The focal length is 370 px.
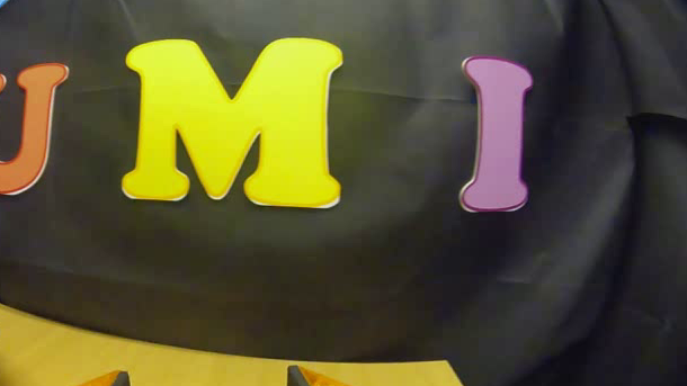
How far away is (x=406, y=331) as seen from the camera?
65.0cm

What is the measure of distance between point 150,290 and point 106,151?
0.968 feet

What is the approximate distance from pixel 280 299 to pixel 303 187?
0.22m

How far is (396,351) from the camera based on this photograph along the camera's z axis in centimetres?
66.3

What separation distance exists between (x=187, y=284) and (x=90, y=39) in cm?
55.1

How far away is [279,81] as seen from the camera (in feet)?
1.78

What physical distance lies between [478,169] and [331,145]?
0.26m

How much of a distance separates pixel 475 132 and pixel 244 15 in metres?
0.45

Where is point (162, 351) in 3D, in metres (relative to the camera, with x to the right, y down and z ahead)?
(-0.321, 0.348, 0.560)

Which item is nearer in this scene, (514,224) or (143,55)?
(143,55)

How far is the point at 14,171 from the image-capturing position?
46.6 centimetres

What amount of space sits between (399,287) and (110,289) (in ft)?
1.73

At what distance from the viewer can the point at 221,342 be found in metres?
0.60

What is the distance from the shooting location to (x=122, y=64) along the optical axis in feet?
1.65

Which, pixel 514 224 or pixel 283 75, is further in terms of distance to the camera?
pixel 514 224

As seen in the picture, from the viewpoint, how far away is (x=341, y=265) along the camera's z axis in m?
0.59

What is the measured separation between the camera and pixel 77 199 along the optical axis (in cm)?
50.0

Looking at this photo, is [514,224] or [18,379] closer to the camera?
[18,379]

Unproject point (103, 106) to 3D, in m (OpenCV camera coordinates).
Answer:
(-0.395, -0.180, 0.500)

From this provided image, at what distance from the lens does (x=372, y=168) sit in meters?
0.57

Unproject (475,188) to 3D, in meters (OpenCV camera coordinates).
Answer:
(0.236, -0.011, 0.604)
